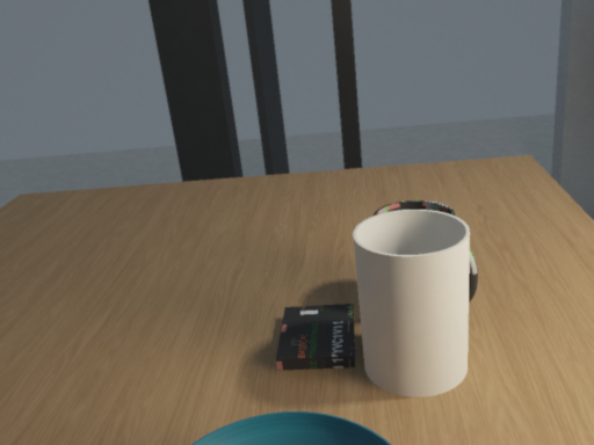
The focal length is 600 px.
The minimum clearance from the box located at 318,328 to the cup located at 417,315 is 9 millimetres.
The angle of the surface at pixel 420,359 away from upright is 1 degree.
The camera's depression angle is 23 degrees.
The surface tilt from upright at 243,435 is 31 degrees.
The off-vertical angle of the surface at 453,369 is 1 degree.
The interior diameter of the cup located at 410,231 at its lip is 94 millimetres.
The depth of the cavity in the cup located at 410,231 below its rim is 138 millimetres.
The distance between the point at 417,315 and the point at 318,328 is 150 millimetres.
